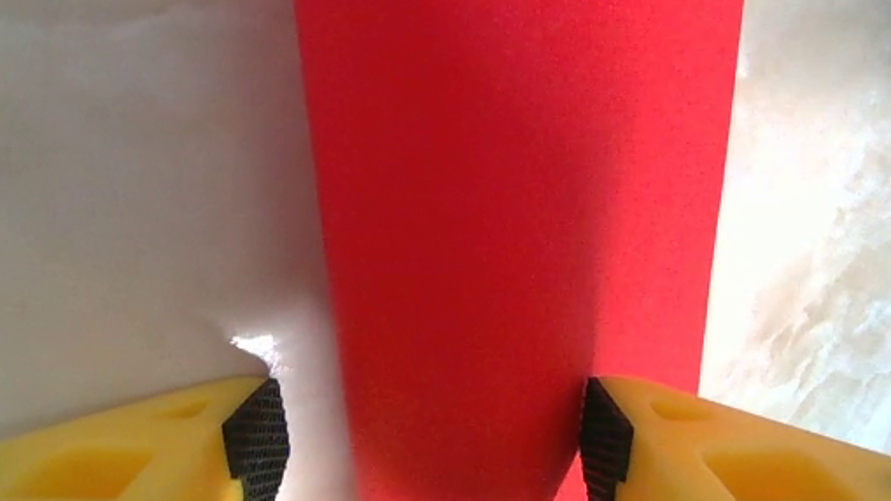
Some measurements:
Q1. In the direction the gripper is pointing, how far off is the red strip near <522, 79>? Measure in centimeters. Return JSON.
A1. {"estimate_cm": 1.9}

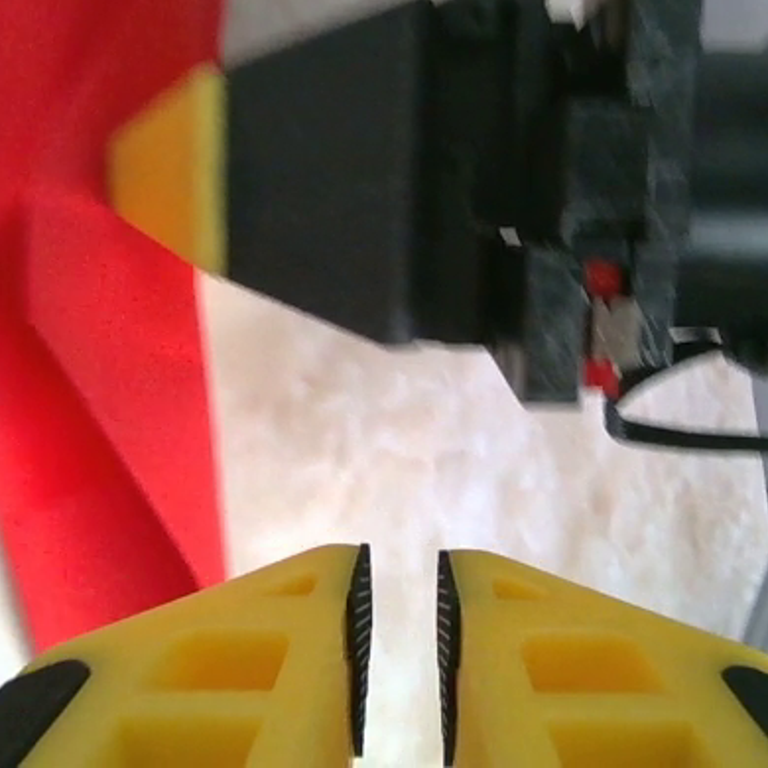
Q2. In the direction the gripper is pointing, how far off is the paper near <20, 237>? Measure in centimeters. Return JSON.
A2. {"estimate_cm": 6.3}

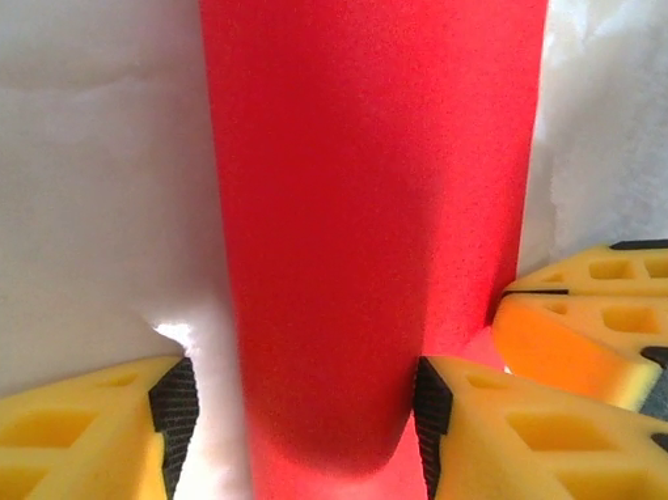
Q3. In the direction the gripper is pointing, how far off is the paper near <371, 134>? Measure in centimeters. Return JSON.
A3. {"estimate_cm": 1.9}

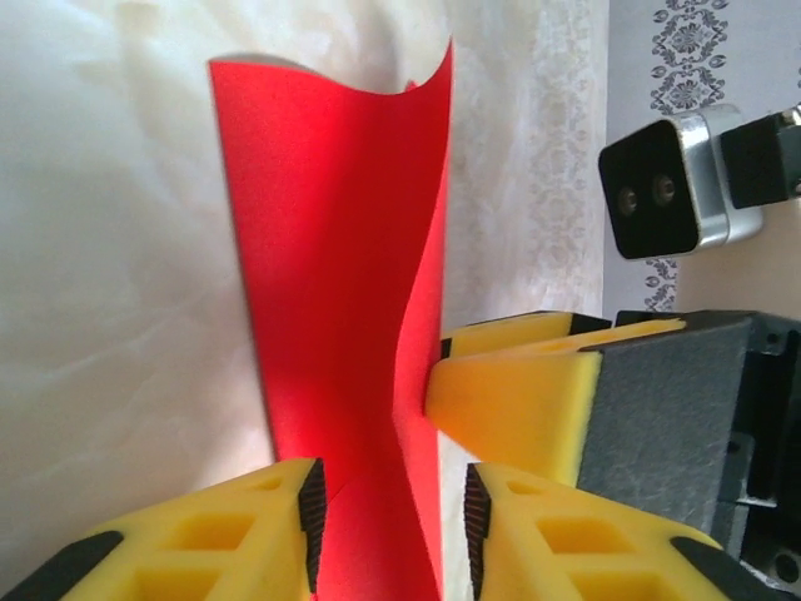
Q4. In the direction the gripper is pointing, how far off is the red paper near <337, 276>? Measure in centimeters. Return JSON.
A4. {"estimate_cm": 4.1}

